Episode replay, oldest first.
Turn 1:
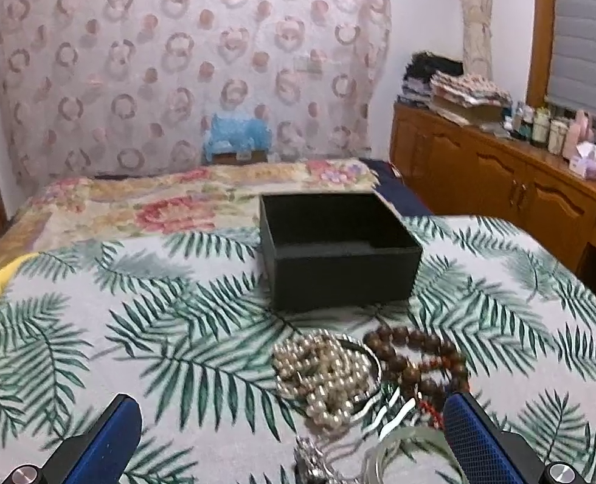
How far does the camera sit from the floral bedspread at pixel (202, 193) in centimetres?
131.4 cm
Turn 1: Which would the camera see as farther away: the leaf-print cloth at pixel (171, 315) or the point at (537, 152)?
the point at (537, 152)
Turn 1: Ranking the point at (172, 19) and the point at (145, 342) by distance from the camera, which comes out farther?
the point at (172, 19)
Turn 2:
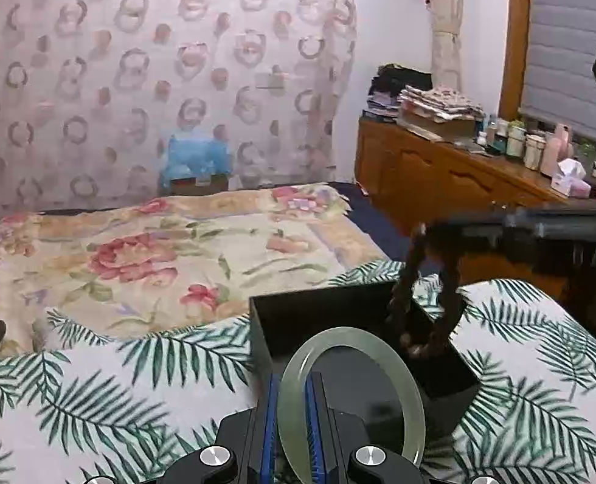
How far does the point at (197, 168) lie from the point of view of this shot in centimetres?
191.6 cm
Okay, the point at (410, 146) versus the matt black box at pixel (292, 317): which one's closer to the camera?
the matt black box at pixel (292, 317)
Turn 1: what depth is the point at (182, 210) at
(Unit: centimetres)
119.2 cm
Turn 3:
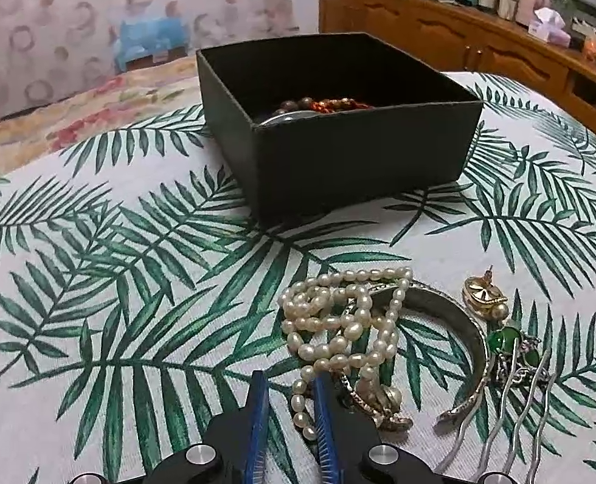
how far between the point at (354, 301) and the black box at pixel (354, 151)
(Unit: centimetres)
7.0 cm
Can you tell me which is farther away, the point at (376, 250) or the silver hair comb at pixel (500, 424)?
the point at (376, 250)
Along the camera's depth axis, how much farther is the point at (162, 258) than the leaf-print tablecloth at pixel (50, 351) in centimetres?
3.7 cm
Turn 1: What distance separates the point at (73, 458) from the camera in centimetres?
6.4 cm
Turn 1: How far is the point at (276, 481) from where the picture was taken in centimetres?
18.4 cm
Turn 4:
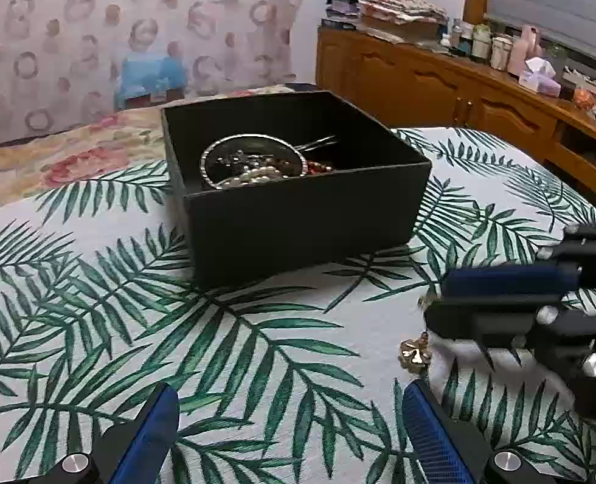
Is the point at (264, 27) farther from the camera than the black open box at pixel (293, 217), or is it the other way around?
the point at (264, 27)
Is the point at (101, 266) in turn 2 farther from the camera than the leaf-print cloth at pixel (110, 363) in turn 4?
yes
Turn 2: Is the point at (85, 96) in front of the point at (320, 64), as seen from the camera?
yes
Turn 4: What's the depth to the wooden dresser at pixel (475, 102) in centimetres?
125.2 cm
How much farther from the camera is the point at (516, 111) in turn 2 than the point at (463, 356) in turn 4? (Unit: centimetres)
149.8 cm
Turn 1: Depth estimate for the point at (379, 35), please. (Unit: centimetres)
201.5 cm
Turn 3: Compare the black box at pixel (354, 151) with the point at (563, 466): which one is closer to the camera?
the point at (563, 466)
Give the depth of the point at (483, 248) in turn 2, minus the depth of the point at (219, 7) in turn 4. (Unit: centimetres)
-153.9 cm
